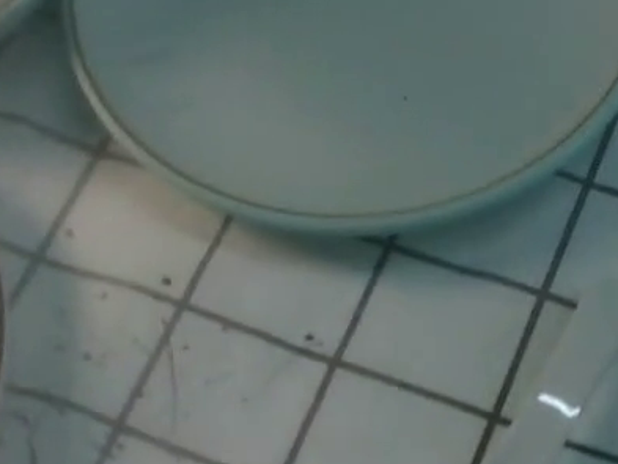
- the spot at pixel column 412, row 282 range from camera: 16 inches
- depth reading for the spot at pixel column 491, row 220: 17 inches
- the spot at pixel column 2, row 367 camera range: 16 inches
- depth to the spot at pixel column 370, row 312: 16 inches
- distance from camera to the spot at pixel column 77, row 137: 18 inches
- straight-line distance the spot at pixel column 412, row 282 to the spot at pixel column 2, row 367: 5 inches
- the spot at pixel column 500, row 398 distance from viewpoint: 15 inches
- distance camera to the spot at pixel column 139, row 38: 18 inches
